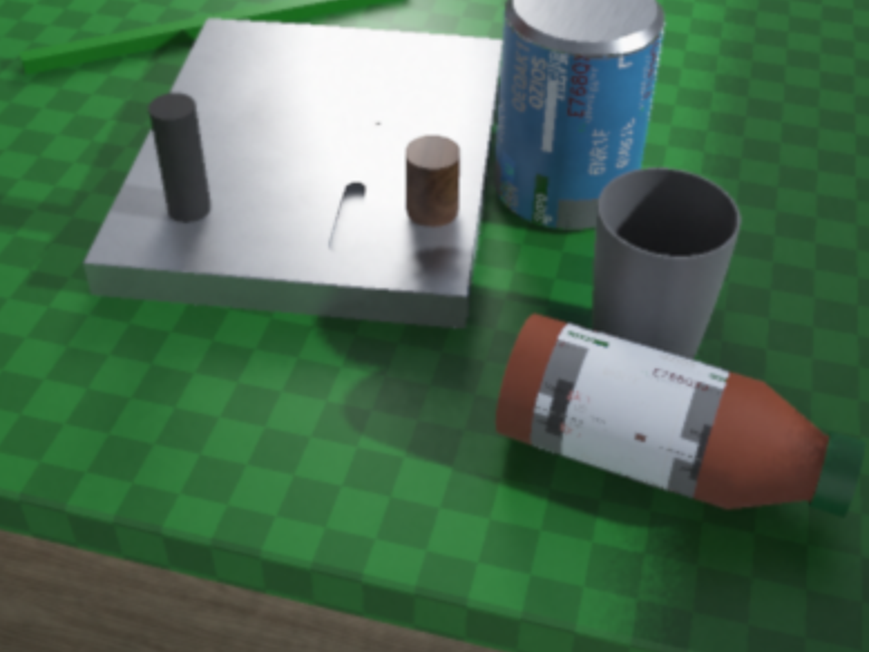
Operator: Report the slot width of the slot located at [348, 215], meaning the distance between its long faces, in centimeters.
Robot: 1.2
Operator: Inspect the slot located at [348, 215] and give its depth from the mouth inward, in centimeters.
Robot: 0.5
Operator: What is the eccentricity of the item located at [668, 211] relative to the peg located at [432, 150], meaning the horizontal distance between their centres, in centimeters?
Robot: 12.0
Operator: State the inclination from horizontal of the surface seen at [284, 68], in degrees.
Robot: 0
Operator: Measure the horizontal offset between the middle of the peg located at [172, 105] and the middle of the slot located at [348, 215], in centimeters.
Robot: 7.6
